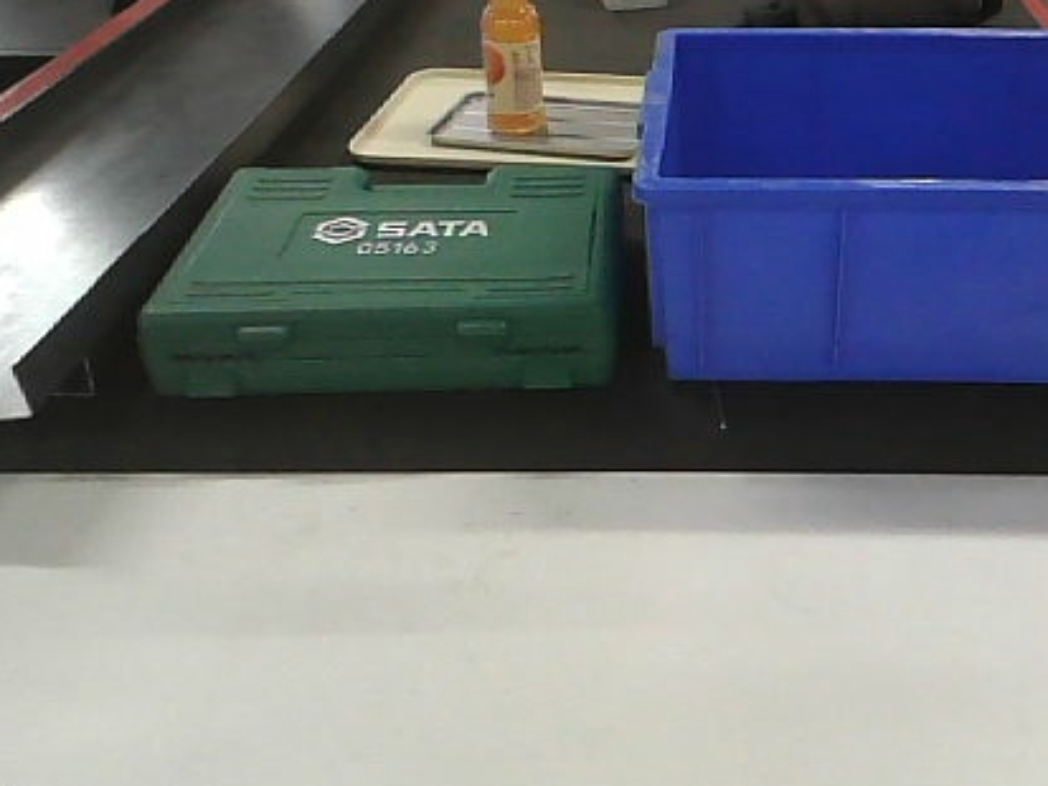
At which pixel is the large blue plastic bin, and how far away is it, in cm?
(853, 209), 86.3 cm
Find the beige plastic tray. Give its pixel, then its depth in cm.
(404, 130), 138.0 cm
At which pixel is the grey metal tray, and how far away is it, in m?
(574, 125), 1.387 m
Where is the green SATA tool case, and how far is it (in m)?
(272, 282), 0.944 m
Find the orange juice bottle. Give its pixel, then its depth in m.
(511, 44), 1.317 m
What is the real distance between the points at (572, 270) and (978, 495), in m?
0.34
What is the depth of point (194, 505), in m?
0.90
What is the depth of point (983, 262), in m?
0.88
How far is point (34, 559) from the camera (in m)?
0.84
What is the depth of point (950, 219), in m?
0.87
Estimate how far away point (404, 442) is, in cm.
92.2
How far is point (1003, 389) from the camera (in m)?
0.94
